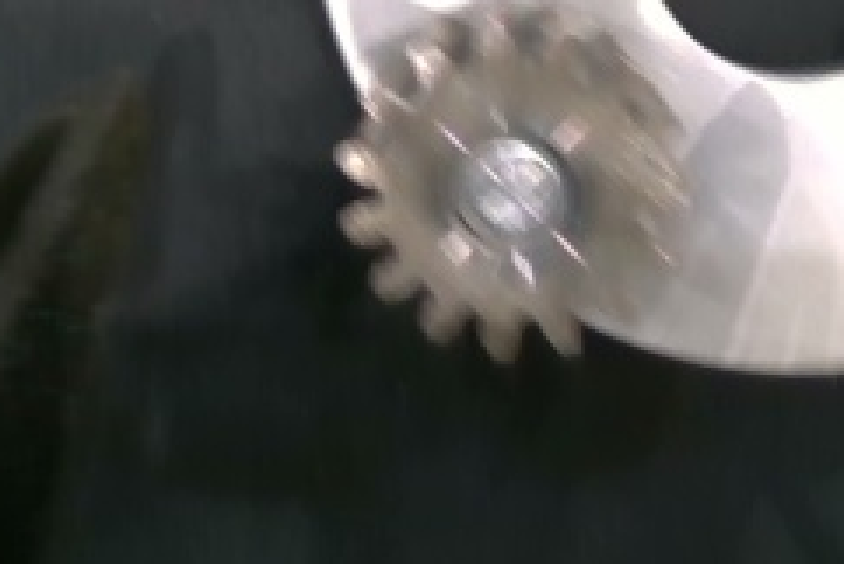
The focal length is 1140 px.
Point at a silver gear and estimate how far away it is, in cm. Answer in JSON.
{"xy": [513, 162], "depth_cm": 14.7}
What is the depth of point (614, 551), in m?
0.187
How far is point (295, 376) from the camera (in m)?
0.184
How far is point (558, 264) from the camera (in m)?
0.149
